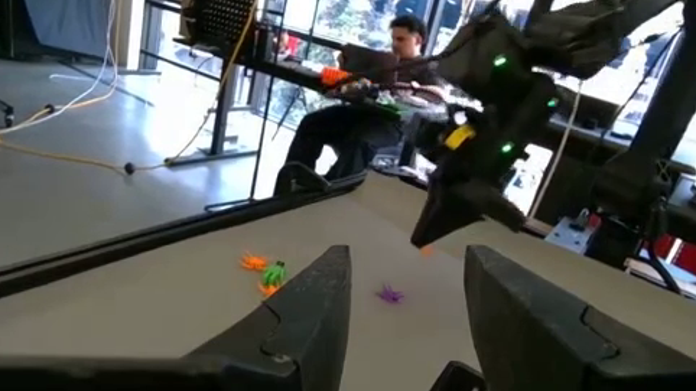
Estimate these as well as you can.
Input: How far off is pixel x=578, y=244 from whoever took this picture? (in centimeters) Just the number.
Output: 70.9
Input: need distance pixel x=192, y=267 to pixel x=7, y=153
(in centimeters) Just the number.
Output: 262.0
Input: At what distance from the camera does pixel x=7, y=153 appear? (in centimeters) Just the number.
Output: 247.2
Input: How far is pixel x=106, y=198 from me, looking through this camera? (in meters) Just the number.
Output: 2.271
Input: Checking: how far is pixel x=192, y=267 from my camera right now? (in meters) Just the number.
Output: 0.464
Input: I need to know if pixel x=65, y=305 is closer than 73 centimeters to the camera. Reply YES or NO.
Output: YES
